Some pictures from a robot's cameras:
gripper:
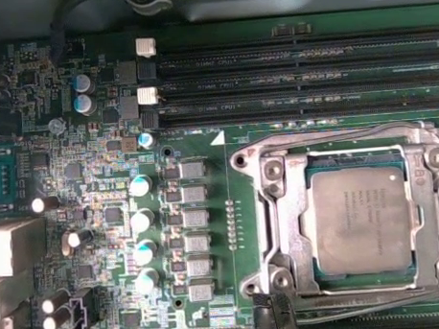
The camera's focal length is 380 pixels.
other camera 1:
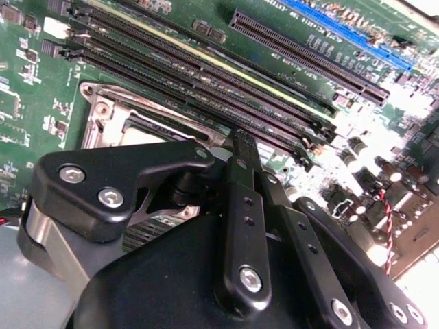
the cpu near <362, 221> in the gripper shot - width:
4 cm
